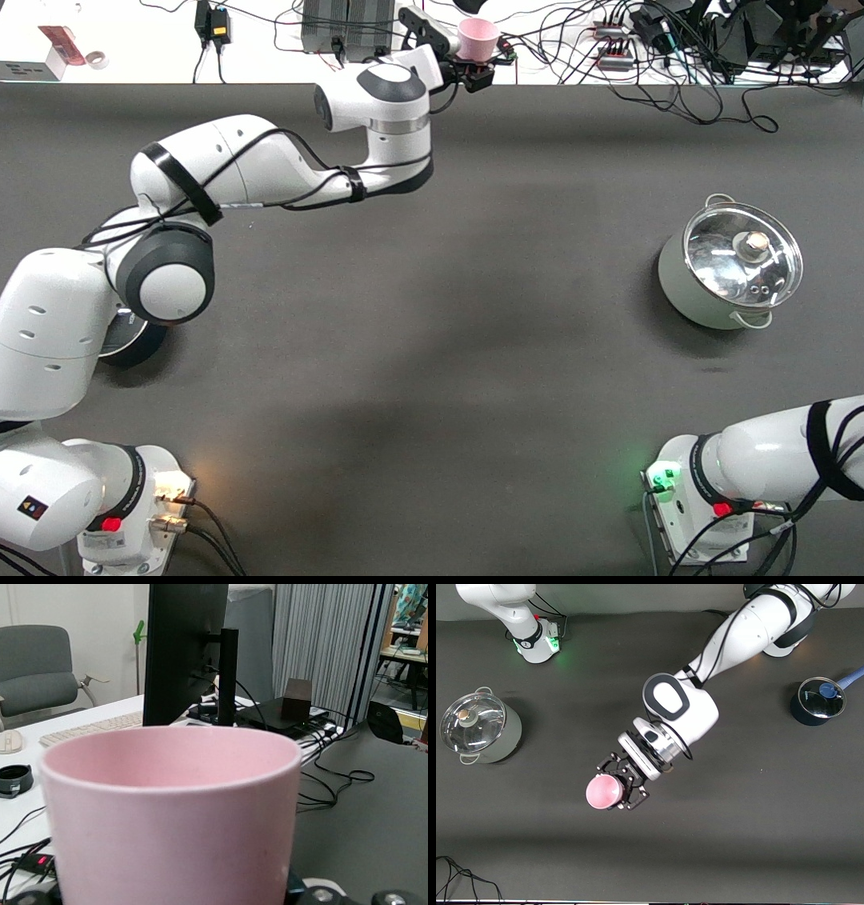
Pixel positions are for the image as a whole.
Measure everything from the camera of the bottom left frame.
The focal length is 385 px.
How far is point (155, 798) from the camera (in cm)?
7.2
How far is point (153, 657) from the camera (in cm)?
68.3
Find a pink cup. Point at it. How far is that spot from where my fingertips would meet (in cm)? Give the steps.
Where the fingertips would meet: at (188, 871), depth ≈ 16.4 cm
Pink cup: at (175, 841), depth ≈ 7.5 cm
Ahead = object depth - fingertip depth = 7.5 - 16.4 = -8.9 cm
Right of the fingertips ≈ 0.3 cm
Down from the fingertips ≈ -4.0 cm
Straight-line distance = √(ahead² + right² + down²) = √((-8.9)² + 0.3² + (-4.0)²) = 9.8 cm
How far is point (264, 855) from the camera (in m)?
0.086
